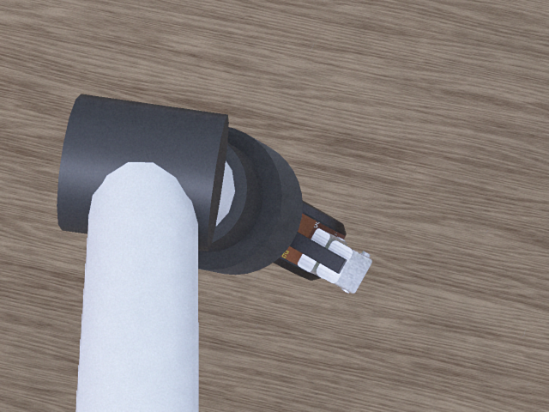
- How far are the spot at (x=128, y=403) and the spot at (x=75, y=93) from each other, in feet?
- 5.3ft
- Which is closer to the camera if you compare the spot at (x=128, y=403) and the spot at (x=182, y=201)?
- the spot at (x=128, y=403)
- How far is the spot at (x=19, y=30) from me, looking through this camera, in feet?
- 7.2ft
- Kindly provide the distance between the spot at (x=485, y=234) and the spot at (x=77, y=239). (in feet)
- 1.6ft
- Camera-to-spot at (x=306, y=220) range, in feet?
- 2.9ft
